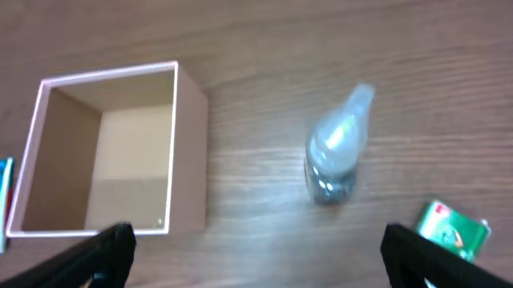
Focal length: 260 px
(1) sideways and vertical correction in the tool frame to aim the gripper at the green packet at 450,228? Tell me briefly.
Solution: Go 20.5 cm to the right and 12.3 cm down.
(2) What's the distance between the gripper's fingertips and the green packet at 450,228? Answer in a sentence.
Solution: The gap between the jaw tips and the green packet at 450,228 is about 27.6 cm.
